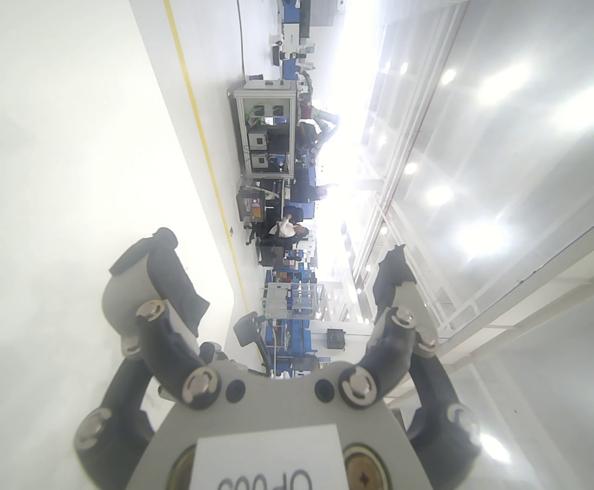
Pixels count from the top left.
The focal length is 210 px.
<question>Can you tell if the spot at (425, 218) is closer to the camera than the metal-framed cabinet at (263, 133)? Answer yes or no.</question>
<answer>no</answer>
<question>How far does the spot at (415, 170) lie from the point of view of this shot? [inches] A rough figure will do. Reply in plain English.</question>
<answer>The spot at (415, 170) sits 236 in from the camera.</answer>
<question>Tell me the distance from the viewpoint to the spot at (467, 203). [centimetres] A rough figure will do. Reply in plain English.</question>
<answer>Seen from the camera, the spot at (467, 203) lies at a depth of 453 cm.</answer>
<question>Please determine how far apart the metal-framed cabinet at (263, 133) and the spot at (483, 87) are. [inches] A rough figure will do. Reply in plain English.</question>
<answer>As the crow flies, the metal-framed cabinet at (263, 133) to the spot at (483, 87) is 185 in.</answer>
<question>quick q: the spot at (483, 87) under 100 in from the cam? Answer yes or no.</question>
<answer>no</answer>
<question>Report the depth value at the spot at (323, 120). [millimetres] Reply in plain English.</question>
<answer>The spot at (323, 120) is at a depth of 3678 mm.</answer>
